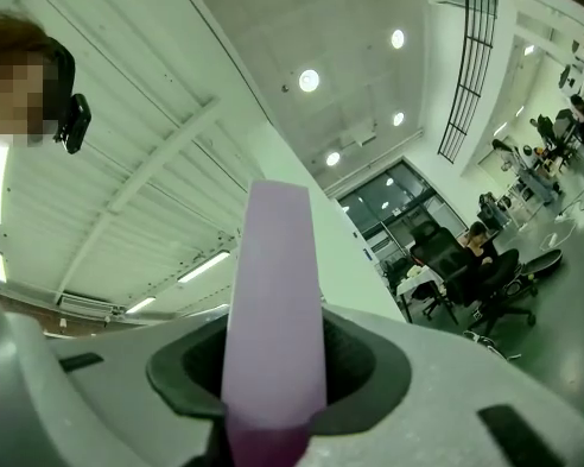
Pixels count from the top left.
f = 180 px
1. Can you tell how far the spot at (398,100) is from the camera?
Around 4953 millimeters
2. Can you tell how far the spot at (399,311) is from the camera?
Around 659 millimeters
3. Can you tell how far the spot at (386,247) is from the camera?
Around 5871 millimeters
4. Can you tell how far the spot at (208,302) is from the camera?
Around 5163 millimeters
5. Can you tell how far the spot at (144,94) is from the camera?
Around 927 millimeters
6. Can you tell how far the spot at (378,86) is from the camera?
Around 4460 millimeters
